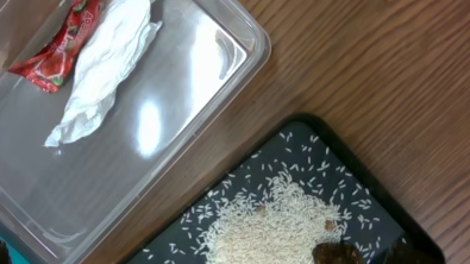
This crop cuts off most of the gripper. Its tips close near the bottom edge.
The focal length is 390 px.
Compute the lateral displacement of the red wrapper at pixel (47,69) from the center of the fingertips. I need it in centimetres. Reply in plain English.
=> Estimate: 14.6 cm to the left.
How much more forward travel do the fingers need to be level with the red wrapper in centimetres? Reply in plain English.
=> It's 28.7 cm.
